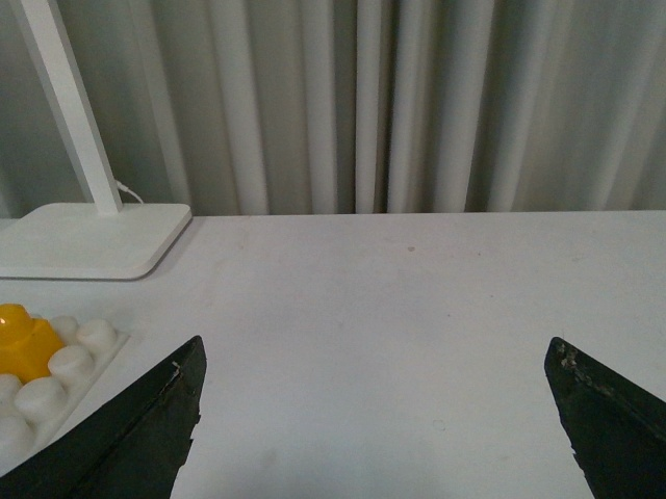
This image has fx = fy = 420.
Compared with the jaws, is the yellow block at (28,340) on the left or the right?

left

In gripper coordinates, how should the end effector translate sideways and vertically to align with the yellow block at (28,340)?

left by 22.9 centimeters, down by 13.3 centimeters

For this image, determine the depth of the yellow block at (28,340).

29.7 centimeters

